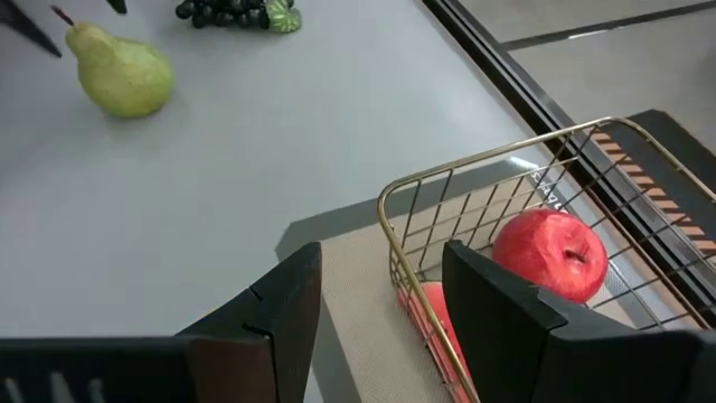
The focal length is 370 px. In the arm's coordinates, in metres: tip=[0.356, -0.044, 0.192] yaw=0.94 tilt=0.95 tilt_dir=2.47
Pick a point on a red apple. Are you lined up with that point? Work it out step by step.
Red apple: pixel (548, 247)
Where the gripper would land if lowered straight down: (353, 371)
Error right in the picture ≈ 0.138 m
Error up in the picture ≈ 0.074 m
Picture right, in the arm's axes = (cos(yaw), sin(yaw)) = (cos(0.94), sin(0.94)) = (0.590, 0.808)
Picture up, in the arm's axes = (-sin(yaw), cos(yaw)) = (-0.808, 0.590)
Move = error right · picture right + error up · picture up = 0.138 · (0.590, 0.808) + 0.074 · (-0.808, 0.590) = (0.022, 0.155) m
Target = tip + move = (0.356, -0.044) + (0.022, 0.155) = (0.378, 0.111) m
Distance to move = √(0.022² + 0.155²) = 0.157 m
Lined up (within 0.02 m)? 0.157 ≥ 0.02, so no
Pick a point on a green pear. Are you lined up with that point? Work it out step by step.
Green pear: pixel (123, 67)
Where the gripper would land if lowered straight down: (353, 371)
Error right in the picture ≈ -0.219 m
Error up in the picture ≈ 0.242 m
Picture right, in the arm's axes = (cos(yaw), sin(yaw)) = (cos(0.94), sin(0.94)) = (0.590, 0.808)
Picture up, in the arm's axes = (-sin(yaw), cos(yaw)) = (-0.808, 0.590)
Move = error right · picture right + error up · picture up = -0.219 · (0.590, 0.808) + 0.242 · (-0.808, 0.590) = (-0.325, -0.034) m
Target = tip + move = (0.356, -0.044) + (-0.325, -0.034) = (0.031, -0.078) m
Distance to move = √((-0.325)² + (-0.034)²) = 0.327 m
Lined up (within 0.02 m)? 0.327 ≥ 0.02, so no
